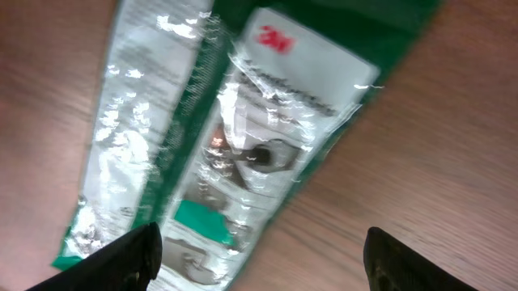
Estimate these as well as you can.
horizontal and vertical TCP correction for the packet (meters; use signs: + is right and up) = (-0.007, 0.043)
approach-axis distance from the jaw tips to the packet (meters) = 0.076
